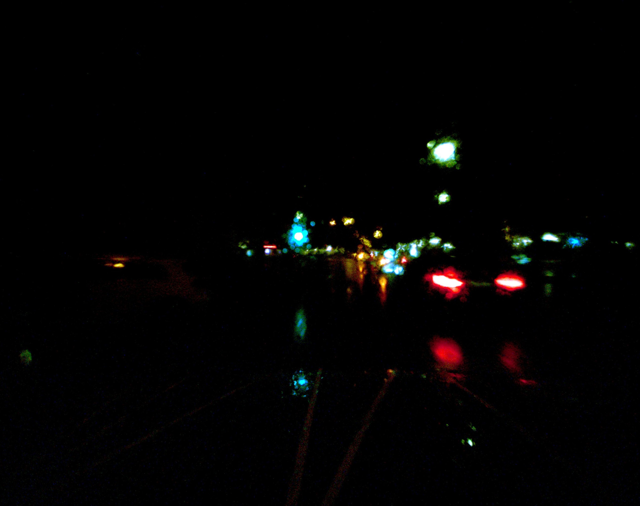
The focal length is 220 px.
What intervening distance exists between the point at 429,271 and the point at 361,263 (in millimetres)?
20504

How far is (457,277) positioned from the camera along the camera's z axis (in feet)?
15.1

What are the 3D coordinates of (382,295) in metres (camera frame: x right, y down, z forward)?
(2.28, 1.47, 8.32)

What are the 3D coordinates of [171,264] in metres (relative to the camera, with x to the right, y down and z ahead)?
(-2.89, 0.18, 4.34)

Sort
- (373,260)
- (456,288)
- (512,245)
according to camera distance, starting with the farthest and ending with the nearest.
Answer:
(512,245) → (373,260) → (456,288)

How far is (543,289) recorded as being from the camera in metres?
9.03

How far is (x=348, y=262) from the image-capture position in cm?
2883

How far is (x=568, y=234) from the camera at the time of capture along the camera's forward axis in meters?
71.0

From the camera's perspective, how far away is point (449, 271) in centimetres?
480

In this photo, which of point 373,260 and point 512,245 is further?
point 512,245

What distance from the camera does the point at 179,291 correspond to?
407cm

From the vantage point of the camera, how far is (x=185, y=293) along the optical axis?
162 inches

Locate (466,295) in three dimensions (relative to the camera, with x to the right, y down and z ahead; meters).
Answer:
(2.93, 0.81, 4.55)

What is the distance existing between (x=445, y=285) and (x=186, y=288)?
520 cm

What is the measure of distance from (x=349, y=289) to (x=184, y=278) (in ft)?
21.9

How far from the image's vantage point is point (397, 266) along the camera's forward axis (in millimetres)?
15202

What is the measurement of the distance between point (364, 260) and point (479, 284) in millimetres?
21887

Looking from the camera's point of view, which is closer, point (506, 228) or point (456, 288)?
point (456, 288)

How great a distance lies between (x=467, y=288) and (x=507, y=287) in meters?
0.71

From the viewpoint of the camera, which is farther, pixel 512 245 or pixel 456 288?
pixel 512 245

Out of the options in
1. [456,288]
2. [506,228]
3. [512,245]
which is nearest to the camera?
[456,288]

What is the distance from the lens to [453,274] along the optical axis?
4.69 metres

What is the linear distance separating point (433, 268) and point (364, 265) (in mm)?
20477
